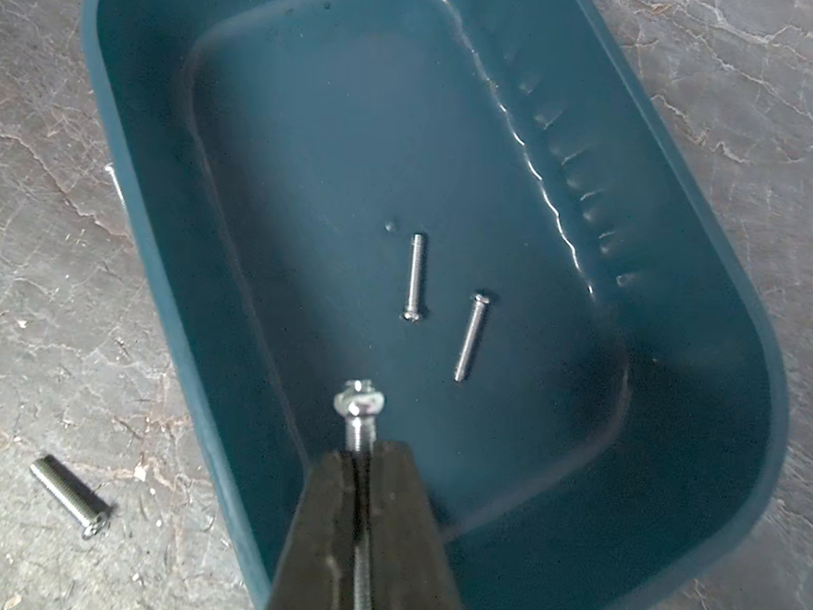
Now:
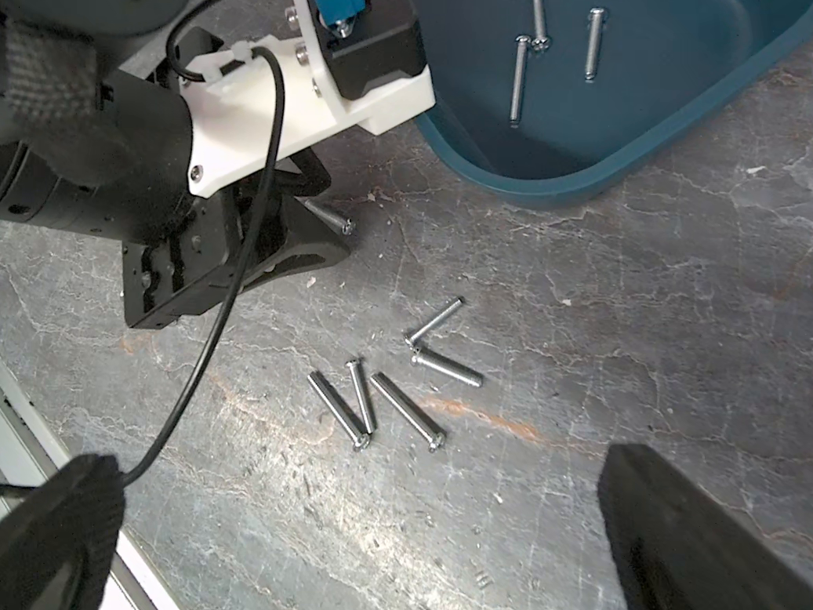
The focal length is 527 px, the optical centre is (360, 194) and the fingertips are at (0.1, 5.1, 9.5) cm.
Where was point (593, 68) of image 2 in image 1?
[464, 374]
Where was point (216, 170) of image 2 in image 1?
out of view
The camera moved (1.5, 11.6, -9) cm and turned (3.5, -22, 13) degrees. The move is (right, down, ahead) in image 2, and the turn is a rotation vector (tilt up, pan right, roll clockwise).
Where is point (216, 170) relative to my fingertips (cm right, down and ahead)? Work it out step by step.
Same point in image 1: out of view, so can't triangulate
Depth ≈ 18.9 cm
Right of the camera = (x - centre x) × depth / focal length = (216 - 360) × 18.9 / 527 = -5.2 cm
Down from the camera = (y - centre y) × depth / focal length = (170 - 194) × 18.9 / 527 = -0.9 cm
Offset = (right, down, depth) - fingertips = (-5.2, -0.9, 18.9) - (0.1, 5.1, 9.5) = (-5.3, -6.0, 9.4) cm
Between the fingers? no
